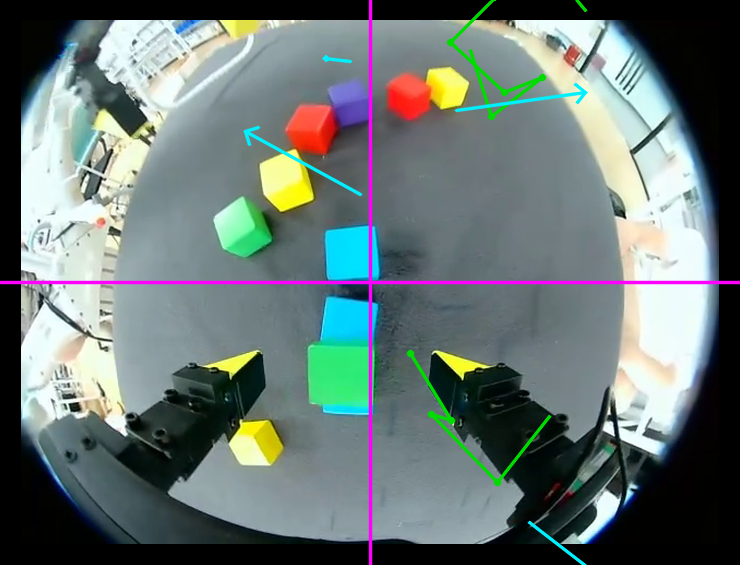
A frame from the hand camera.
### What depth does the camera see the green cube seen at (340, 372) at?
3.7 in

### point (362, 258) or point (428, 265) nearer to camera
point (362, 258)

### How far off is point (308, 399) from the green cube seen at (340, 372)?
3.1 in

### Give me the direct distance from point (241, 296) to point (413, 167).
6.7 in

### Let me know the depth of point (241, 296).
6.6 in

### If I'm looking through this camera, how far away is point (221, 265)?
6.8 in

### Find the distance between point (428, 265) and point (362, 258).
2.1 in

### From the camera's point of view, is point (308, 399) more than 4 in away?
yes

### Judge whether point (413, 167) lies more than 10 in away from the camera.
no

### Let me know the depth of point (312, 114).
5.9 in

